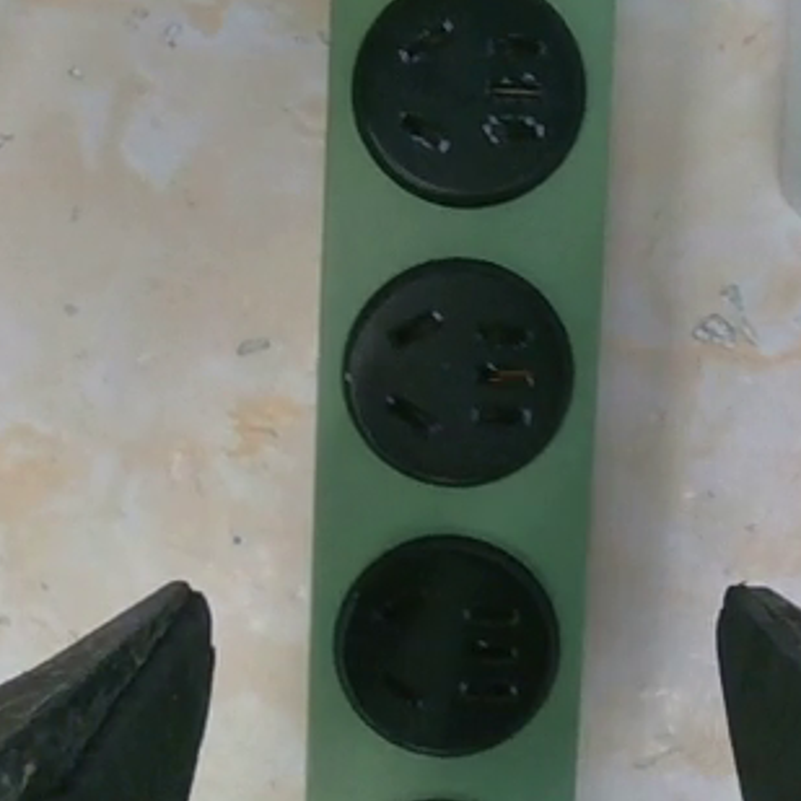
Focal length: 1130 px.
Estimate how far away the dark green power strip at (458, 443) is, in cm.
18.5
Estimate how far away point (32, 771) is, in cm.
8.9
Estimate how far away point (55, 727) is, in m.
0.095
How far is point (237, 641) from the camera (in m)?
0.214
